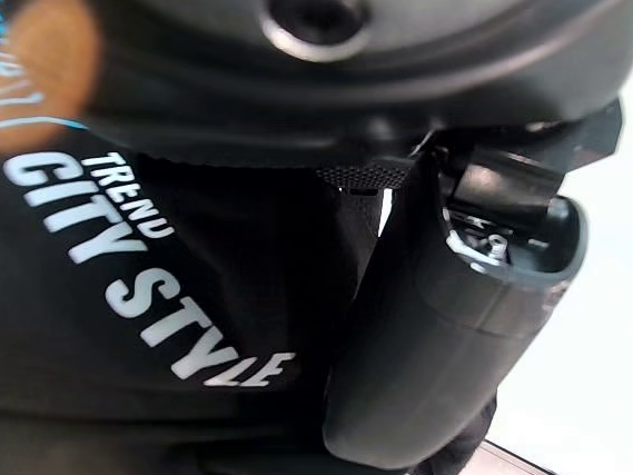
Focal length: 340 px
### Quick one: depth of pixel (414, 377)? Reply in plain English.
Its depth is about 7.3 cm.

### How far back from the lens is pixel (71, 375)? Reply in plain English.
Around 10.3 cm.

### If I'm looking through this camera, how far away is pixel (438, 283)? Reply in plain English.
Approximately 6.1 cm.

